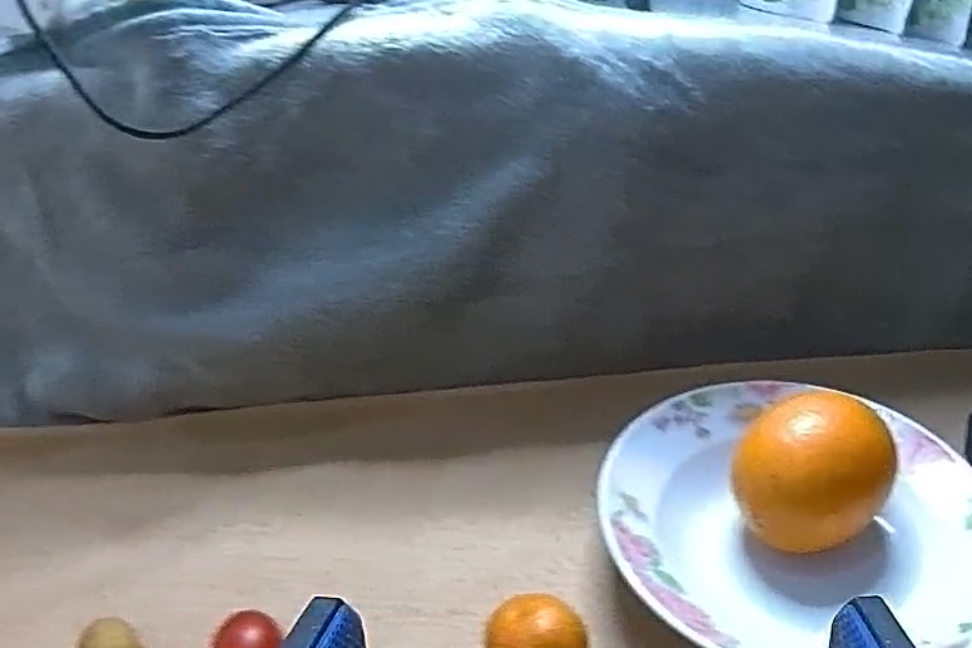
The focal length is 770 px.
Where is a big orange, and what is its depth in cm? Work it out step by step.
Location: (813, 469)
Edges: (779, 400), (849, 540)
Apparent size = sqrt((849 - 779)^2 + (540 - 400)^2) = 157 px
True size: about 6.4 cm
Distance from the camera = focal length * true size / apparent size = 770 * 6.4 / 157 = 31.4 cm
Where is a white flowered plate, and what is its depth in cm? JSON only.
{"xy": [970, 575], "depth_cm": 29.1}
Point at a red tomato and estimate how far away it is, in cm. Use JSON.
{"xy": [246, 644], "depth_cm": 24.0}
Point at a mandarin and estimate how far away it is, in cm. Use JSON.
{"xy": [534, 641], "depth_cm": 24.9}
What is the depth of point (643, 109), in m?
0.31
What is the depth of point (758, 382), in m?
0.38
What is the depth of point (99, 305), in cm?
29.9
